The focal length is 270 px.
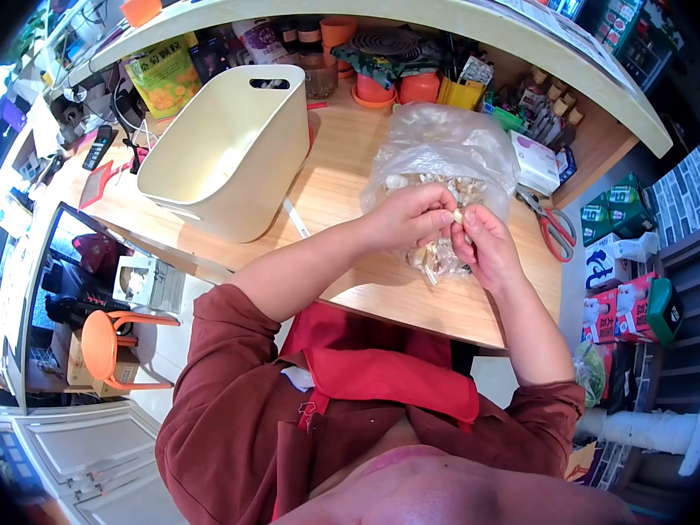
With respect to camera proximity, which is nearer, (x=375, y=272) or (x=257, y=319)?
(x=257, y=319)

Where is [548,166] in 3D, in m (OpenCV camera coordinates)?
(0.355, -0.176, 0.363)

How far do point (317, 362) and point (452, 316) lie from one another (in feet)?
0.641

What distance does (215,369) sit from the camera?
221mm

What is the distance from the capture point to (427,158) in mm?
281

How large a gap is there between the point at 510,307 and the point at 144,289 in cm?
130.1

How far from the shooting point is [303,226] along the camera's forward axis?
0.392m

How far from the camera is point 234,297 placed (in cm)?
29.5

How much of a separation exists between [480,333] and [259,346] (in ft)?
0.974

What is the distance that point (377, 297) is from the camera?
0.365 meters

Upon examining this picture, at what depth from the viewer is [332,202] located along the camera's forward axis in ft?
1.327

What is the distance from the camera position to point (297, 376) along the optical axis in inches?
10.30

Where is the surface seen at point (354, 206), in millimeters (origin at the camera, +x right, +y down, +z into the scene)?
(6, -84, 402)

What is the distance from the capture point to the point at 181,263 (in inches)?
40.56

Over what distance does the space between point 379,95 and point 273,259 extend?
1.214 feet

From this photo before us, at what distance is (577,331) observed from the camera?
106.9cm

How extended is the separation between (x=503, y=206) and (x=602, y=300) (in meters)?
1.288

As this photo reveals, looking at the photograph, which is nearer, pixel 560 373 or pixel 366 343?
pixel 560 373

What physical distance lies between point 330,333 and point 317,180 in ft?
1.087

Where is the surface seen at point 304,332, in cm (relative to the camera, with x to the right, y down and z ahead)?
(-10.3, 15.6, 58.4)
